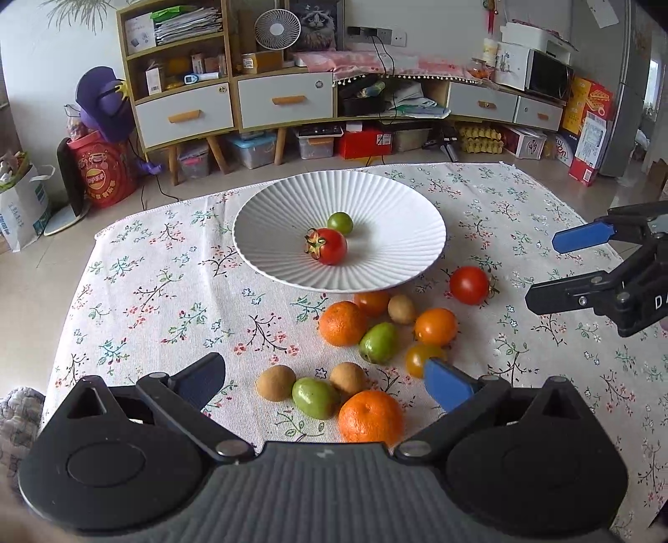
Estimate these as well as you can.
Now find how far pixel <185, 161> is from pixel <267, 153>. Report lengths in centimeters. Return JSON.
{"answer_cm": 34}
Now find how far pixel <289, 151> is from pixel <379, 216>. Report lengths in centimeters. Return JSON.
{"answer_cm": 107}
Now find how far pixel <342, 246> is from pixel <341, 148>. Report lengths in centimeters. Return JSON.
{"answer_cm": 111}
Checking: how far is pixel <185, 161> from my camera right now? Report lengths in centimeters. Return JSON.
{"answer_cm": 110}
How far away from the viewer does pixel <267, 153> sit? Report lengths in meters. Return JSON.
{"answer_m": 1.19}
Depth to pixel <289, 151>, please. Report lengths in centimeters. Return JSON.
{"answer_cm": 126}
